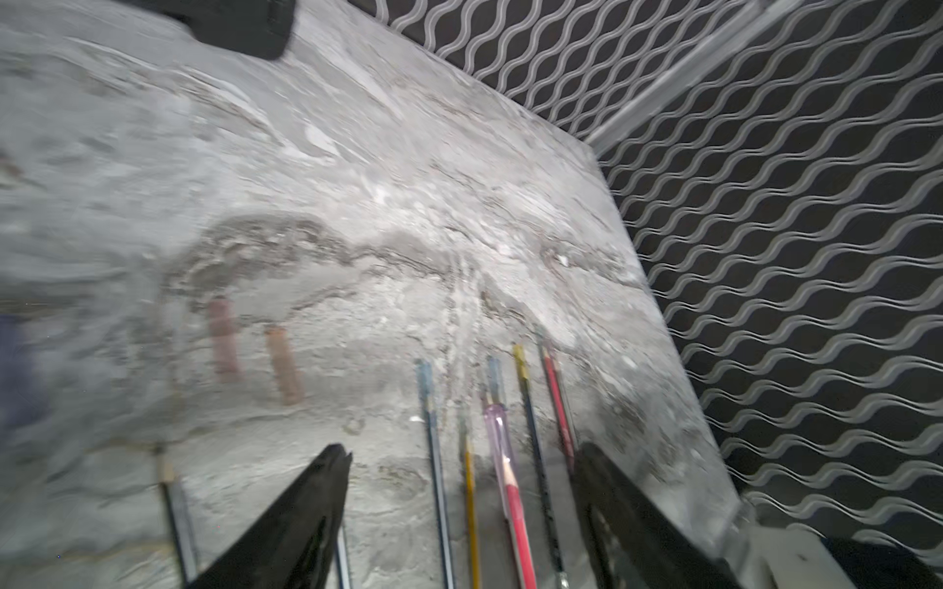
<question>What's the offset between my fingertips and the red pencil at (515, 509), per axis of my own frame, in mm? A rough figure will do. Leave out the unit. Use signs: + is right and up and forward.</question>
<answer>[42, -193, 99]</answer>
